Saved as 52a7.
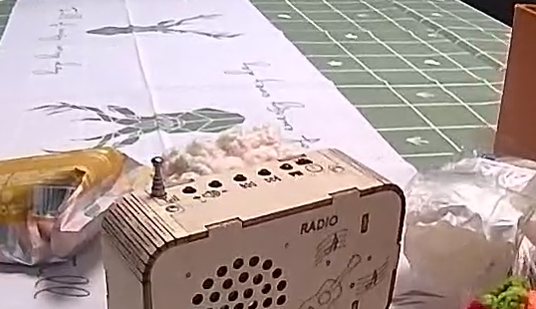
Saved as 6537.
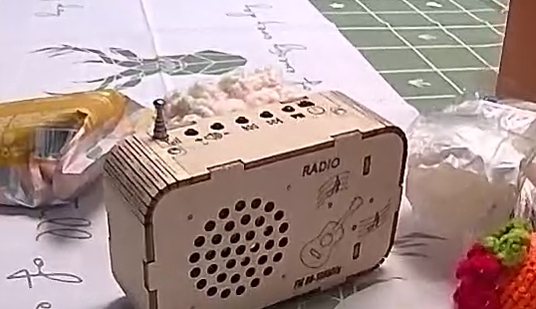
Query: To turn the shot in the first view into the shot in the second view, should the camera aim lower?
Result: Yes
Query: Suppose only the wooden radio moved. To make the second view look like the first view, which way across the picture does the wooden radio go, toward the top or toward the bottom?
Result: Toward the bottom
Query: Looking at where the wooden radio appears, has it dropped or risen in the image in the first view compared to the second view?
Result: Dropped
